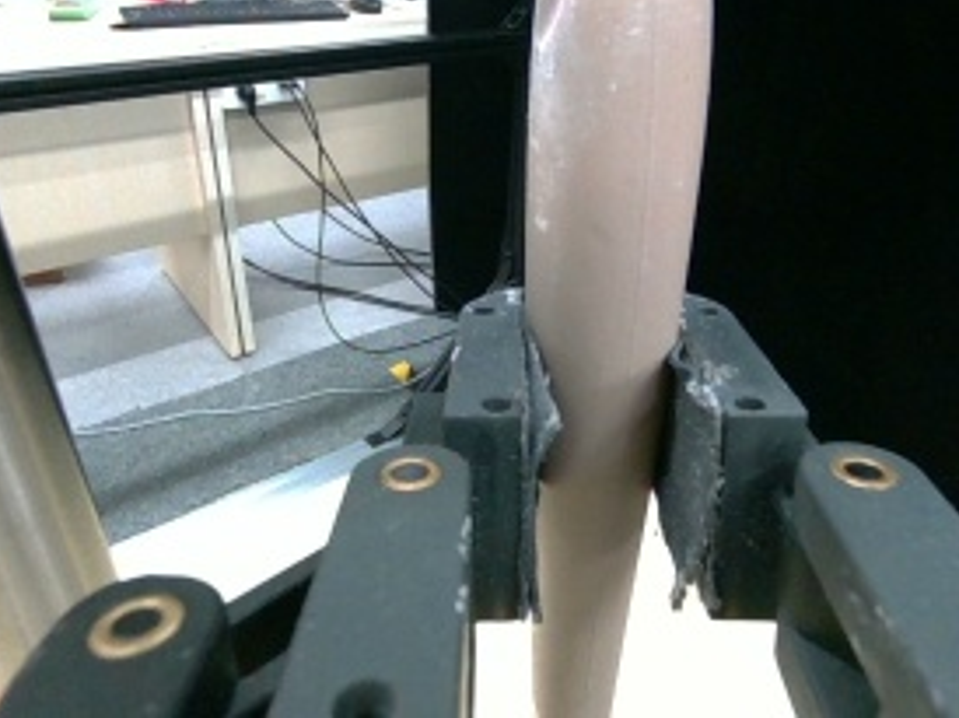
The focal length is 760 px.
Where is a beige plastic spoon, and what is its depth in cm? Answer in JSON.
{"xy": [610, 194], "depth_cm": 8.1}
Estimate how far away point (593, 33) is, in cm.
7.5
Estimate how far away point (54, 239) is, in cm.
158.0
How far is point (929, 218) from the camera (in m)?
1.035
